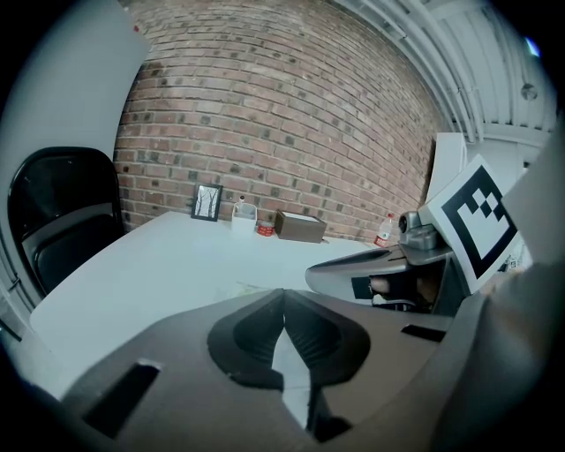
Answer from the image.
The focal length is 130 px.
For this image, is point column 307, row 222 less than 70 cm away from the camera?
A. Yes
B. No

A. Yes

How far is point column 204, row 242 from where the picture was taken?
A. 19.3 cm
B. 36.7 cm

B. 36.7 cm

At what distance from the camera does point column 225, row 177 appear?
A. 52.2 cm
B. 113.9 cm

A. 52.2 cm

